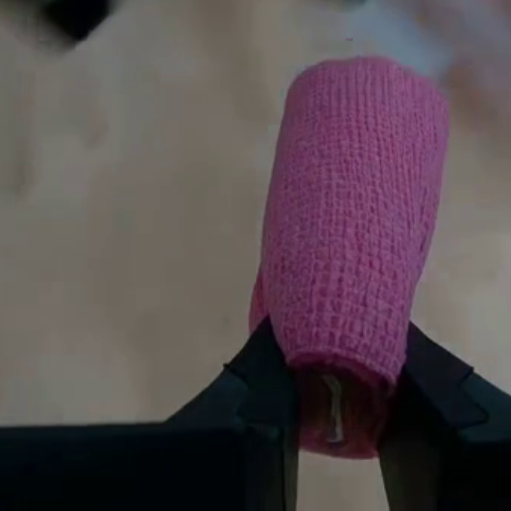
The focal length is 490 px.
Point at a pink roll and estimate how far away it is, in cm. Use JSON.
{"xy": [362, 142], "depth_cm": 10.5}
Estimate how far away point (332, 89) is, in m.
0.117
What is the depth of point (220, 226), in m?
0.329
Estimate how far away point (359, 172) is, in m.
0.101
